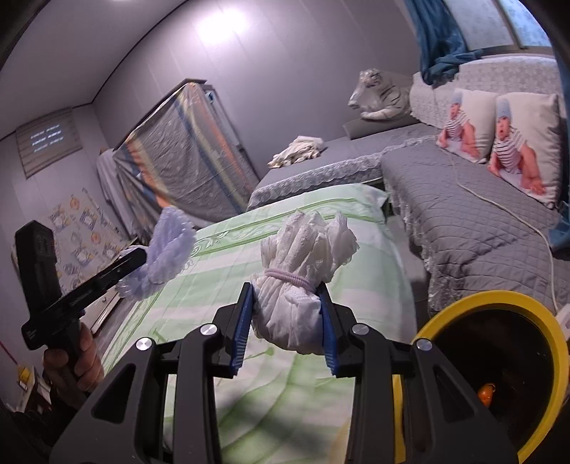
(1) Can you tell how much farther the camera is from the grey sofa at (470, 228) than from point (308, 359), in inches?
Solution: roughly 7.2 inches
